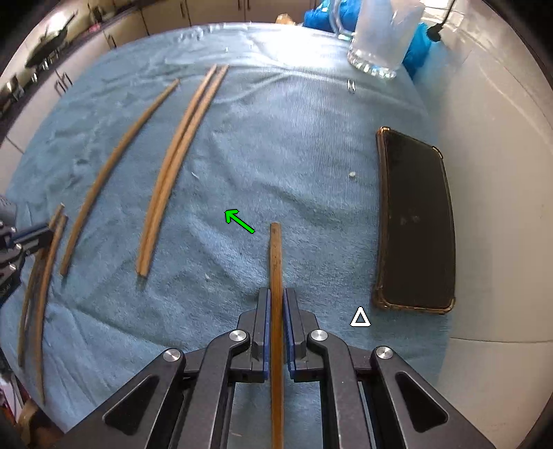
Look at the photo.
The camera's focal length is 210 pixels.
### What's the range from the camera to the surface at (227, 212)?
Estimated at 145 mm.

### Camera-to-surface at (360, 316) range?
The depth is 128 mm.

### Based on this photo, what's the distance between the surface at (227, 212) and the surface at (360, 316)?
~117 mm

